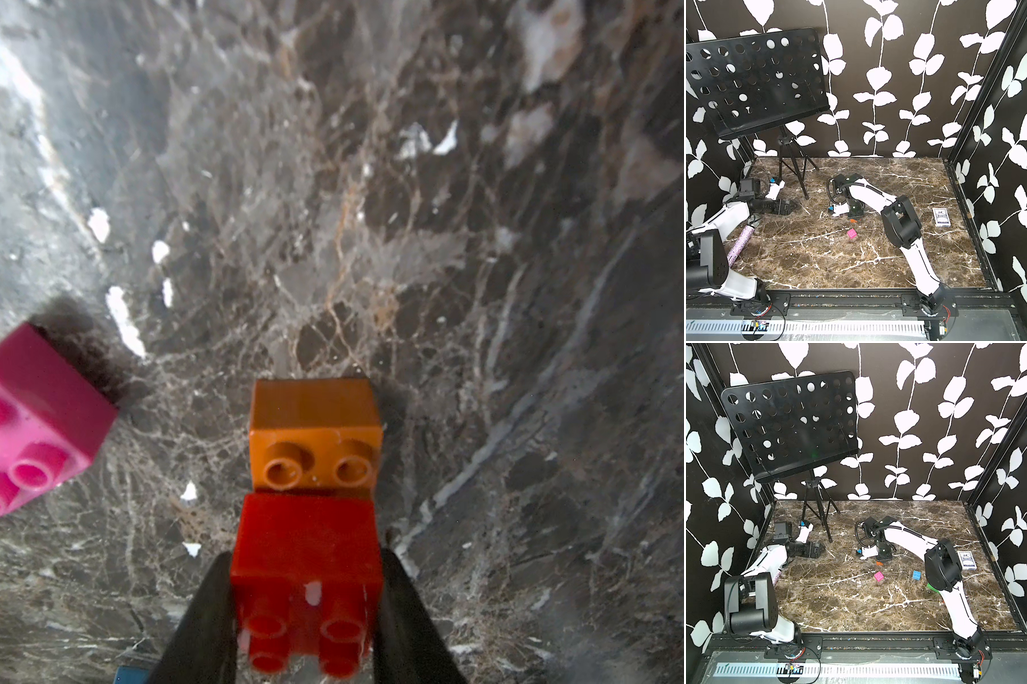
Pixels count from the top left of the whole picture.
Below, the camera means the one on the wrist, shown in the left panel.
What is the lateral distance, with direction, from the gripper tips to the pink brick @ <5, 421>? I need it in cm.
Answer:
Left by 6.5 centimetres.
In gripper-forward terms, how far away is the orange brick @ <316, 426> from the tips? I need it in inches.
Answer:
Around 0.4 inches.
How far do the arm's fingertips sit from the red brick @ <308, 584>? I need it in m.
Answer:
Around 0.017 metres.
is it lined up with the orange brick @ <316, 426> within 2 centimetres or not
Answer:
No.
